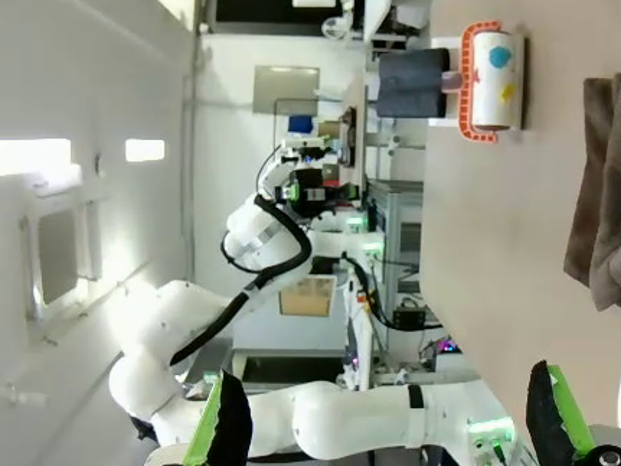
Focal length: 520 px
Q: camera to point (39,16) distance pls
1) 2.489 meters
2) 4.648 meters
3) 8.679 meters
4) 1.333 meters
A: 1) 2.489 meters
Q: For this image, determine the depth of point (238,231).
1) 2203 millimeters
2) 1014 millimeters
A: 2) 1014 millimeters
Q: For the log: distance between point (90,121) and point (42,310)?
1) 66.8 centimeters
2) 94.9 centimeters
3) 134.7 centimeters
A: 3) 134.7 centimeters
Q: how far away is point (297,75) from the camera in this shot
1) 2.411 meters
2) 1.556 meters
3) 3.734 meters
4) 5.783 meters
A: 4) 5.783 meters
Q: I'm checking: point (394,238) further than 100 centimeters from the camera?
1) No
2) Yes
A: 2) Yes
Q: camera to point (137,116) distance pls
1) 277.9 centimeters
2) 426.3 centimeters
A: 2) 426.3 centimeters
